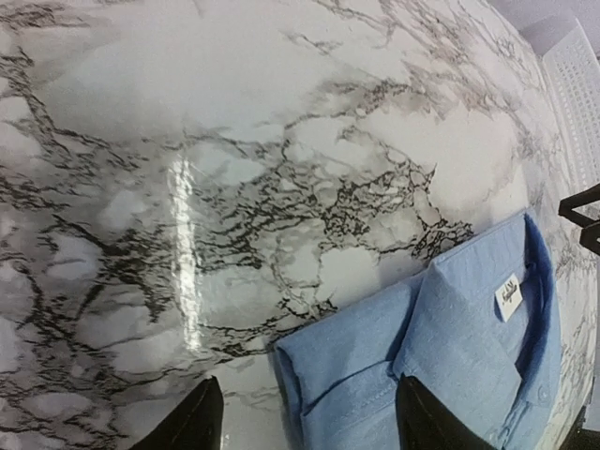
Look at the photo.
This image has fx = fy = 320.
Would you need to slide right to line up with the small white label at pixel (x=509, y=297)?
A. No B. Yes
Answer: B
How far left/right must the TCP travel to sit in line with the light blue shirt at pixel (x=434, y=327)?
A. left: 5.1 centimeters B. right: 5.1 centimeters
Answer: B
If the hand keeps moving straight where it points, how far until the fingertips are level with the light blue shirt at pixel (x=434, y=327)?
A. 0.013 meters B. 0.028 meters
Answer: B
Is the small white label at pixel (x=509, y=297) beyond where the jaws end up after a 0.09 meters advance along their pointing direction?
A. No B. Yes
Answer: A
